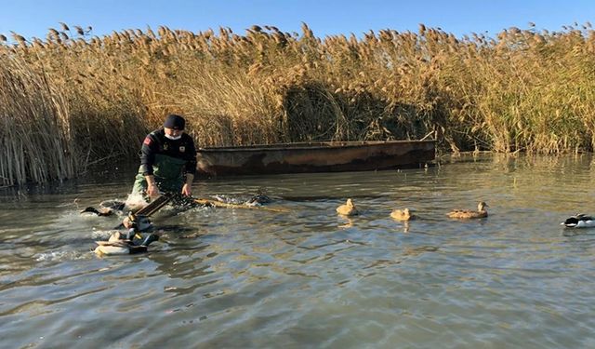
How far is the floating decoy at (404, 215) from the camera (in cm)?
672.7
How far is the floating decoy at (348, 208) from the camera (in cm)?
714.1
